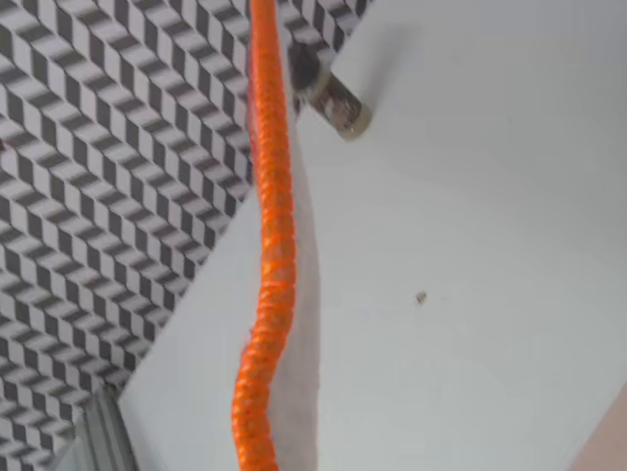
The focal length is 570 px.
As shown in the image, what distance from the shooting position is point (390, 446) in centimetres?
40.4

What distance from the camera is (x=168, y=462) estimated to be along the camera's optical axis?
0.555 meters

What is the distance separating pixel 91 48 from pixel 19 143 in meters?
0.122

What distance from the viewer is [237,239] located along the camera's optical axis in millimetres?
661

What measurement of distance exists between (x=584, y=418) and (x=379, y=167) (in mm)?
279

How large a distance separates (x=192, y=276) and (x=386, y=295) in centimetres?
35.2

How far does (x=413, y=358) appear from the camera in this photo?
1.398 feet

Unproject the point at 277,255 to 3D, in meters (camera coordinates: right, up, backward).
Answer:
(-0.007, -0.004, -0.101)

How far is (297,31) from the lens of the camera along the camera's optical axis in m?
0.712

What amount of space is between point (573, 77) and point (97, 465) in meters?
0.597

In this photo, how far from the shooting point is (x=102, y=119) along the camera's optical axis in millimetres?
622

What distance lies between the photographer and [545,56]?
0.486 metres

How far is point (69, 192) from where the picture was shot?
62.6 centimetres

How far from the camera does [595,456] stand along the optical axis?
305 millimetres

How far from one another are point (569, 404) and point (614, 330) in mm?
47

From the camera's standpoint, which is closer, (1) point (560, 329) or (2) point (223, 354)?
(1) point (560, 329)

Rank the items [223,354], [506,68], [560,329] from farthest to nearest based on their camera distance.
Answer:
1. [223,354]
2. [506,68]
3. [560,329]

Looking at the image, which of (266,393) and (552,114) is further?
(552,114)

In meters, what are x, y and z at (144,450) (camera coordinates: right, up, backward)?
(-0.186, -0.221, -0.593)

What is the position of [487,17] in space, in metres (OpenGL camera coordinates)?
(0.153, 0.183, -0.555)

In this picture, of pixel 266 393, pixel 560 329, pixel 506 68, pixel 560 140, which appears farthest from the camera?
pixel 506 68

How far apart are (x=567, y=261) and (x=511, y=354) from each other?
6.6 centimetres
